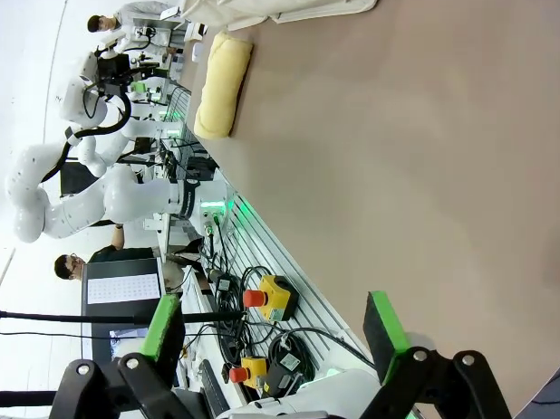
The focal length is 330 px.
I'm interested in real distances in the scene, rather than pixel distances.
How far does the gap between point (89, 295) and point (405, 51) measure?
1356 millimetres

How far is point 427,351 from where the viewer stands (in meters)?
0.099

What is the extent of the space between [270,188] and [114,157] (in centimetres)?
173.2

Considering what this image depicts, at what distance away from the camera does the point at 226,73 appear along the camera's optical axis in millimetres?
597

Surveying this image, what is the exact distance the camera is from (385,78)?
29.6 centimetres

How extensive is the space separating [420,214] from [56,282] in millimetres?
4253

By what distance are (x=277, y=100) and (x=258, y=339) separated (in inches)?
23.40

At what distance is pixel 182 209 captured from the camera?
3.375 feet

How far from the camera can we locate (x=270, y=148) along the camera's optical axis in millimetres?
507

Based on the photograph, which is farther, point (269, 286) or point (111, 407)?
point (269, 286)

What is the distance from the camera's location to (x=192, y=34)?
6.598ft

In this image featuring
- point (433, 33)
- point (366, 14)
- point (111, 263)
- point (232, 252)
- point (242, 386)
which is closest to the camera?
point (433, 33)

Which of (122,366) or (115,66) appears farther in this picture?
(115,66)

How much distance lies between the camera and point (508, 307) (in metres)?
0.177

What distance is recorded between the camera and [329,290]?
0.353 m

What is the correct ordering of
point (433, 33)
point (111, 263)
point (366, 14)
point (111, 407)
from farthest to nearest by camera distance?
point (111, 263), point (366, 14), point (433, 33), point (111, 407)

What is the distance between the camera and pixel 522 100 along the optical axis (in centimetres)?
17.4

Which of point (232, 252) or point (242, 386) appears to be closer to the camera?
point (242, 386)

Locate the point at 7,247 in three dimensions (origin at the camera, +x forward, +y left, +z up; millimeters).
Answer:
(3345, 3701, -490)

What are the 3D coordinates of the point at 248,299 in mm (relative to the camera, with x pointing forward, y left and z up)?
(655, 64, -184)

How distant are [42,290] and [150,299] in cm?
303.0

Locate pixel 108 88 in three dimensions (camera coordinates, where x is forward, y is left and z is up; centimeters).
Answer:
(68.2, 41.3, 29.5)

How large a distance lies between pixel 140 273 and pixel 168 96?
2.018 meters
